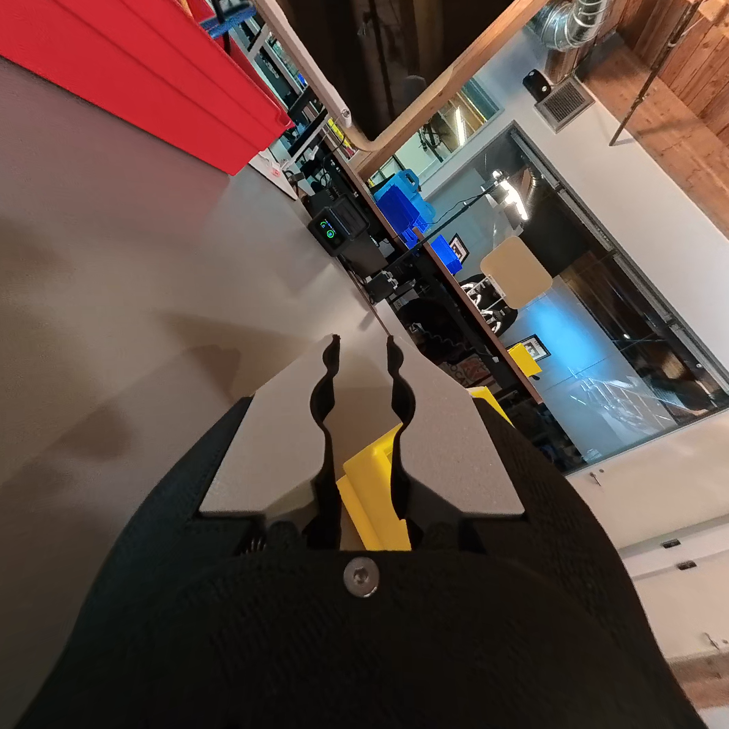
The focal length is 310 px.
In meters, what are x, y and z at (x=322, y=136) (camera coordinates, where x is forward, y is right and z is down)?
(1.968, -0.270, -1.465)

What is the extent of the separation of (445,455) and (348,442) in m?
0.198

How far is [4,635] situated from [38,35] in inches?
12.88

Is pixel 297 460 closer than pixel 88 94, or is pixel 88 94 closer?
pixel 297 460

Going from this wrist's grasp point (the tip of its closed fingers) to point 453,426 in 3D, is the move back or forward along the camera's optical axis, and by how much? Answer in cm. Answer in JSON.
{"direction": "back", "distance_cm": 6.9}

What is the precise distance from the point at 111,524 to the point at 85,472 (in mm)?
21

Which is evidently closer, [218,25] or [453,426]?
[453,426]

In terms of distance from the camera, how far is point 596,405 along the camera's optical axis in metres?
3.418

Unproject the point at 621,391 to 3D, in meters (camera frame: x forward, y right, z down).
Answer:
(3.323, 2.795, 0.295)

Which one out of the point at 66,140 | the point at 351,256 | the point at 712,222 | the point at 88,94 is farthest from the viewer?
the point at 712,222

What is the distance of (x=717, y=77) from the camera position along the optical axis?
2.508 metres

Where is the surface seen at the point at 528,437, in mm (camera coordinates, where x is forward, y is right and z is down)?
(3725, 2000, 890)

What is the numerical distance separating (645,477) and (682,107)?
364.1 cm

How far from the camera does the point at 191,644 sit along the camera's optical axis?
4.3 centimetres

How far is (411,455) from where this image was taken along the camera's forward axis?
3.00 inches

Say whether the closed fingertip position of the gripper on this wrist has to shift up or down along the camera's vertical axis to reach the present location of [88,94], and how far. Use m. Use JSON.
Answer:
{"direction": "up", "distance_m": 0.195}

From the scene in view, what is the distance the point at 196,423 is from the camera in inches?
6.33

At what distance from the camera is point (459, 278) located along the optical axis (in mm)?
3692

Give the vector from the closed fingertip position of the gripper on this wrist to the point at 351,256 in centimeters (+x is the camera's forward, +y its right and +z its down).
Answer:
(53.6, -2.9, -23.0)

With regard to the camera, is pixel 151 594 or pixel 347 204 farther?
pixel 347 204

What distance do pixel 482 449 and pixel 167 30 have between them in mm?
352

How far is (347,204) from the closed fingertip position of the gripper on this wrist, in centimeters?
52.4

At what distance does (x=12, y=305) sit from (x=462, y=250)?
2.934m

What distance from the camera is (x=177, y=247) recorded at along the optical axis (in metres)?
0.231

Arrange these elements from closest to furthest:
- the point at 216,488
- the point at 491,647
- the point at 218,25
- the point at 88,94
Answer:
the point at 491,647, the point at 216,488, the point at 88,94, the point at 218,25

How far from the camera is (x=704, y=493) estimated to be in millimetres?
3099

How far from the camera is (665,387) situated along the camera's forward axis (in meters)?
3.180
